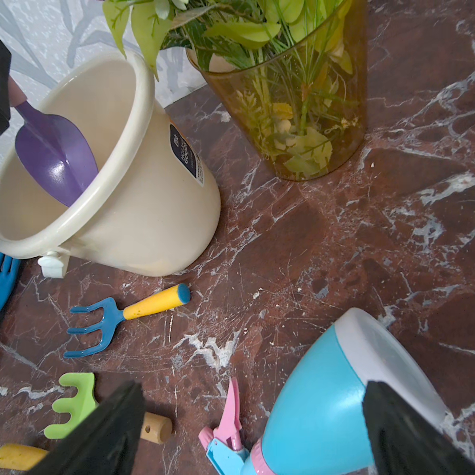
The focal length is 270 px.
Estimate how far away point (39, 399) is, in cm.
40.9
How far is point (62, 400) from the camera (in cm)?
35.0
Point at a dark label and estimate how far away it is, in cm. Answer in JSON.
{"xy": [190, 160], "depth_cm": 30.3}
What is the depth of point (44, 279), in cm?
51.3
